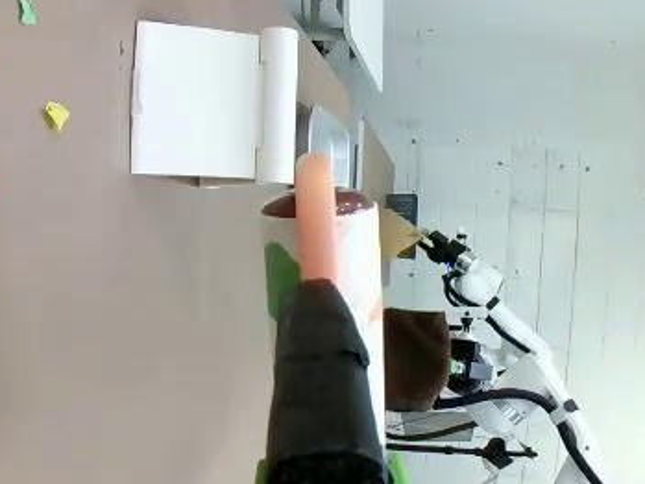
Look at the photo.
**From this vantage point, how far off is the spot at pixel 281,420? Use centimetres.**
12

**Measure how far the spot at pixel 176,309 and the spot at pixel 631,412 are from each other. Use centimetres.**
441

**Estimate the distance between the camera and the spot at pixel 108,403. Use centimetres.**
39

**depth from camera for the spot at pixel 172,398
Use centimetres.**
49

**Of the spot at pixel 631,412 and the spot at pixel 37,361, which has the smaller depth?**
spot at pixel 37,361

**From this vantage point, how far off is the spot at pixel 559,193? Use centimetres.**
431

**Please report the distance between the lens and the spot at pixel 176,309. Use centimetres.**
50

